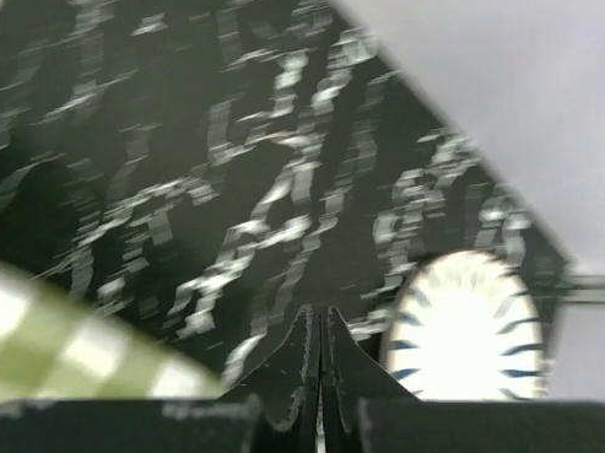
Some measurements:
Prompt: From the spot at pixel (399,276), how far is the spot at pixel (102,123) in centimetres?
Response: approximately 25.0 cm

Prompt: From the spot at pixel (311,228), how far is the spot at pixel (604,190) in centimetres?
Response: approximately 30.2 cm

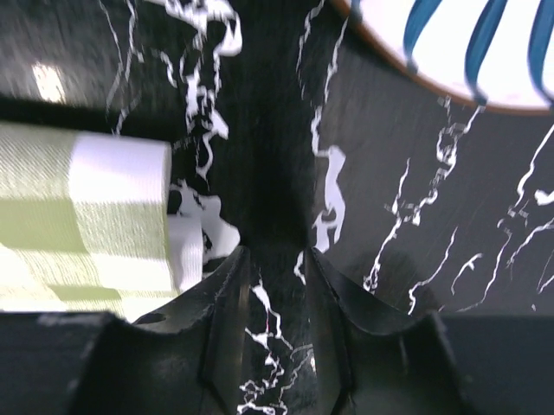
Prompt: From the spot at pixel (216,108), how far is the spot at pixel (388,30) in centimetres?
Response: approximately 6.0 cm

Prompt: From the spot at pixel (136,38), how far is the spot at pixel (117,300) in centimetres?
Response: approximately 9.5 cm

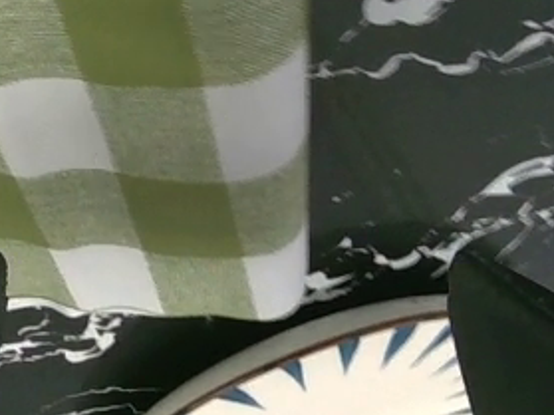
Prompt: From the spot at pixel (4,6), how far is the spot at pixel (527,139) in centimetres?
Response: approximately 15.9 cm

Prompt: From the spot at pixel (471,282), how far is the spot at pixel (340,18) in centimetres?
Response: approximately 7.1 cm

